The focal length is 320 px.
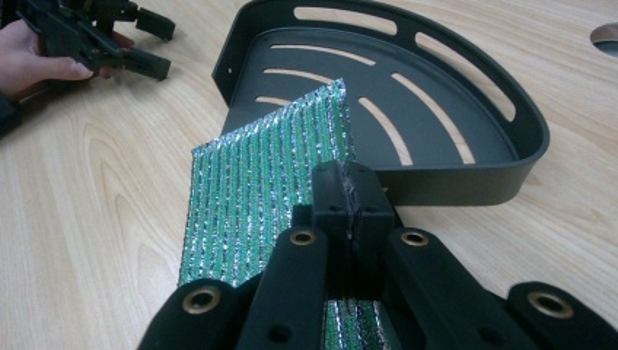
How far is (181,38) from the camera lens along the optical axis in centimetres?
39.0

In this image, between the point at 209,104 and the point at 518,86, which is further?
the point at 209,104

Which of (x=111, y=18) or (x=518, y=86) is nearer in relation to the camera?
(x=518, y=86)

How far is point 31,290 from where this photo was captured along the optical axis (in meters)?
0.221

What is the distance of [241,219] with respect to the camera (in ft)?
0.496

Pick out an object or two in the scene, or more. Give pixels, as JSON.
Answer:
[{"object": "green-and-silver mesh sponge", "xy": [264, 197]}]

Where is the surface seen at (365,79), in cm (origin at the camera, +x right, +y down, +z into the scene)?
(5.0, -8.4, 27.9)

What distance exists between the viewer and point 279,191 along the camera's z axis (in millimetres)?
145

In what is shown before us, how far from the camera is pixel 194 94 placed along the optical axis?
0.317 metres

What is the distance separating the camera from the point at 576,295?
0.521ft

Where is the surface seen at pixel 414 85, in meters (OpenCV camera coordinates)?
(0.089, -0.075, 0.265)

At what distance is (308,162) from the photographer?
5.62 inches

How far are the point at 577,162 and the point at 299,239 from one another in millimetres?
214

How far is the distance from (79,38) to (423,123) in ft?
1.006

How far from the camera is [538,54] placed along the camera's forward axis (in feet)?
0.856

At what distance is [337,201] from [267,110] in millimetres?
211

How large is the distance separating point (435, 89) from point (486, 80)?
0.041 meters

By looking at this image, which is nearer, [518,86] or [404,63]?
[518,86]
